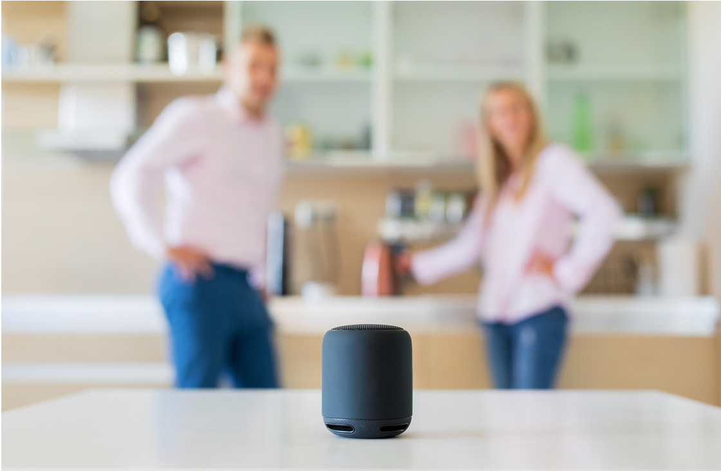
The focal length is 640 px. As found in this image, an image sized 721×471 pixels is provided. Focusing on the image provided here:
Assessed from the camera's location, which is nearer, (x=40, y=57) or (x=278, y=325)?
(x=278, y=325)

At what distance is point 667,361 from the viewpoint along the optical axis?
2248mm

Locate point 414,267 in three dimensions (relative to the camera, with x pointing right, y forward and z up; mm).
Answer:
(189, 2262, -111)

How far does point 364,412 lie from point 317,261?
2.28m

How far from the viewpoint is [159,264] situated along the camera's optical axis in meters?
2.95

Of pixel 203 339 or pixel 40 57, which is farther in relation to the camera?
pixel 40 57

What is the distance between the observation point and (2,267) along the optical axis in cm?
289

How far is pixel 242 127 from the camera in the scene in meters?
1.75

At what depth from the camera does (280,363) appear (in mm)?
2266

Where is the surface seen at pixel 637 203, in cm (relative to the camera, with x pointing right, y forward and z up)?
(125, 289, 14)

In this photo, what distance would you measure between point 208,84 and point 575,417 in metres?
2.40

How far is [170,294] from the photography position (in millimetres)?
1564

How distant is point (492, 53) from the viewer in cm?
273

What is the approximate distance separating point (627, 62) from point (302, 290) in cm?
171

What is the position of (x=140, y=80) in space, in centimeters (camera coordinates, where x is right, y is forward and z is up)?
(-93, 271, 65)

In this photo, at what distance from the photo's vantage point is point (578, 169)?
1823mm

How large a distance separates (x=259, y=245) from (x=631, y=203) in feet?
6.24

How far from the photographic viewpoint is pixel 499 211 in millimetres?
1950

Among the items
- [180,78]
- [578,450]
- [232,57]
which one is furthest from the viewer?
[180,78]

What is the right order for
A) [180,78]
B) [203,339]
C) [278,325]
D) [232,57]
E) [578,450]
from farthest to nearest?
[180,78]
[278,325]
[232,57]
[203,339]
[578,450]

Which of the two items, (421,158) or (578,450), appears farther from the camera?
(421,158)

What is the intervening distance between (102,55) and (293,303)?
137cm

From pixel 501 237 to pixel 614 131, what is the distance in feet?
3.70
